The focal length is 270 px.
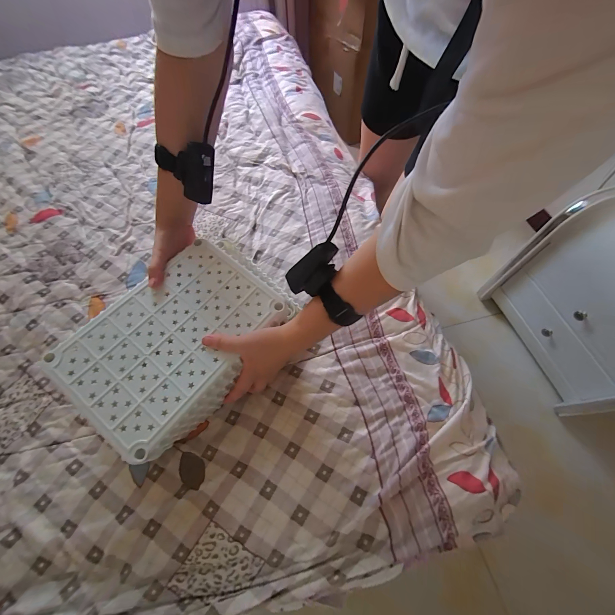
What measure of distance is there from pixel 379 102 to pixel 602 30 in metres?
0.461

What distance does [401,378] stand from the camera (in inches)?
16.47

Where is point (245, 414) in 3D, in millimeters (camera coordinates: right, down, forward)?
(-98, 168, 421)

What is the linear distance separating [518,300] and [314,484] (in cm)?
87.4

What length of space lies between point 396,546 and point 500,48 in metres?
0.461

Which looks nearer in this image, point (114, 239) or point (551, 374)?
point (114, 239)

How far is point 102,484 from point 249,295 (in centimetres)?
33.9

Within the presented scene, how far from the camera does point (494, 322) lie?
1.006m

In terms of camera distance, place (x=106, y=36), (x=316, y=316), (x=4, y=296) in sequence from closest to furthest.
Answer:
(x=316, y=316)
(x=4, y=296)
(x=106, y=36)

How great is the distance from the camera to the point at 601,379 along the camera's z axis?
2.238 ft

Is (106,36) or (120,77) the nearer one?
(120,77)

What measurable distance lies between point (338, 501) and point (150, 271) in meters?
0.413

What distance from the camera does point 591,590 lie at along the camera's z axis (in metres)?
0.669

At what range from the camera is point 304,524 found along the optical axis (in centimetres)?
34.4

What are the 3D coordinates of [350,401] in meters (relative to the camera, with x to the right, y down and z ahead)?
(0.065, 0.142, 0.406)

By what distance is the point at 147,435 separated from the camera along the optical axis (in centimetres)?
32.7

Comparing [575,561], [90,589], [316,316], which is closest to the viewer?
[316,316]

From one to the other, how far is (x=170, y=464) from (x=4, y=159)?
90.8 cm

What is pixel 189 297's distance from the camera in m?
0.397

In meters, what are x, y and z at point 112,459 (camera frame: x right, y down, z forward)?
(-0.286, 0.223, 0.396)

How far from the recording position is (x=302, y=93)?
77.2 cm

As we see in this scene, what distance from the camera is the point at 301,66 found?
88.6 cm

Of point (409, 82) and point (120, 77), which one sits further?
point (120, 77)
